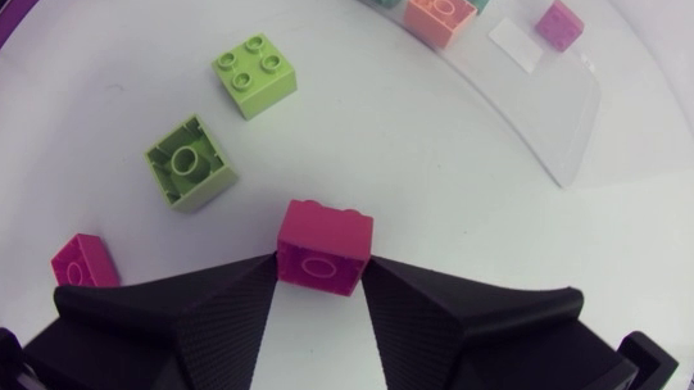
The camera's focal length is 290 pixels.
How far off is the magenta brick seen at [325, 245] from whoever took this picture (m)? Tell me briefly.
The magenta brick seen at [325, 245] appears at a camera distance of 0.117 metres.
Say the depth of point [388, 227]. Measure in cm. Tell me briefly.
Measured from the camera, point [388, 227] is 13.4 centimetres away.
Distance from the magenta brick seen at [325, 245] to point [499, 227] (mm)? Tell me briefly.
Between point [499, 227] and the magenta brick seen at [325, 245], the distance is 92 millimetres.
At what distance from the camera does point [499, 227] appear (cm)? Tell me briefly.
The camera sees point [499, 227] at a depth of 13.9 centimetres.
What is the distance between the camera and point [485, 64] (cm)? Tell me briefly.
The camera is separated from point [485, 64] by 15.7 centimetres.
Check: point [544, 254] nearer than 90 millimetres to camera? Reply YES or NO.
NO.
